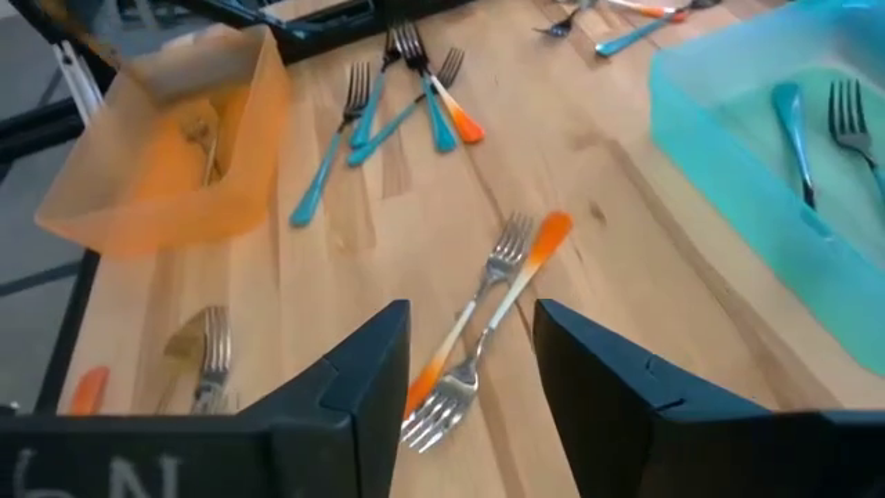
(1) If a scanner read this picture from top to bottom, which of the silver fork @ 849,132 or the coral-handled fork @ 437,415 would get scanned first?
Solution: the silver fork
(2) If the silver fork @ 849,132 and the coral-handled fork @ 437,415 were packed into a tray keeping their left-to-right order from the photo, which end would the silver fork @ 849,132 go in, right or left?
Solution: right
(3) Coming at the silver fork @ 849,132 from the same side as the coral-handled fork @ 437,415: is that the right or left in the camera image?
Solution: left
